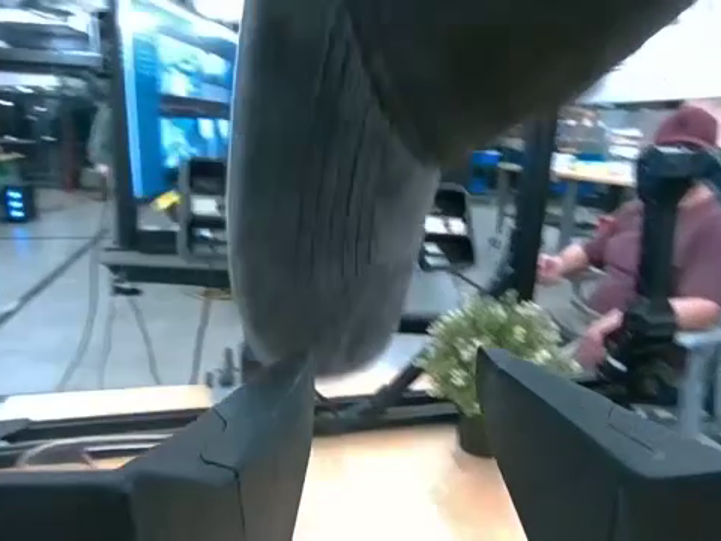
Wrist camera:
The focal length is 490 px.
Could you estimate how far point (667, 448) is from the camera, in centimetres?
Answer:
6.1 centimetres
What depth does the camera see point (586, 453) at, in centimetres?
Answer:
6.5 centimetres
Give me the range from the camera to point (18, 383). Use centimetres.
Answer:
238.6 centimetres
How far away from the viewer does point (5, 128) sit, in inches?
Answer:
200.3 inches
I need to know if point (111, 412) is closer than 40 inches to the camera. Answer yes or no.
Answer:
yes
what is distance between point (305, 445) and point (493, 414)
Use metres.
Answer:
0.037 metres
